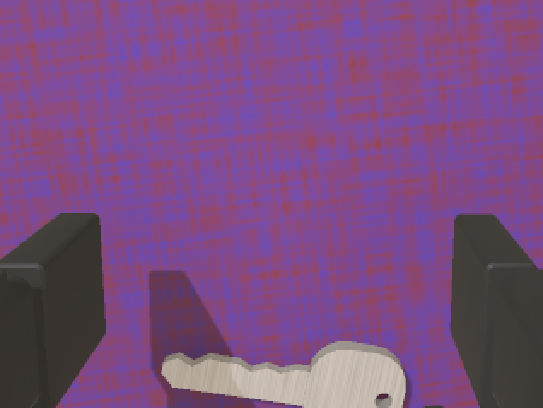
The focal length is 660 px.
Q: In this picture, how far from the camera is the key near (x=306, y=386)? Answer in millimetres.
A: 157
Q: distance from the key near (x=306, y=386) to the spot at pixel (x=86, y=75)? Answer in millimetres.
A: 84
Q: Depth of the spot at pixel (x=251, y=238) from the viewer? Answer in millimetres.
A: 152
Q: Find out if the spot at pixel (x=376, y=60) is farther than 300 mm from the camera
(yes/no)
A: No
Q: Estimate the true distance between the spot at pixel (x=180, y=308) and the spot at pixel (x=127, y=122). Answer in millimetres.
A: 44
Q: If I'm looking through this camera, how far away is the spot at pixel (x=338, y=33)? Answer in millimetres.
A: 138
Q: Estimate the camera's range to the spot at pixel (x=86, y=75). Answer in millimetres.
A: 144
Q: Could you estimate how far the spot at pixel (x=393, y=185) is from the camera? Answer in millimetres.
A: 147
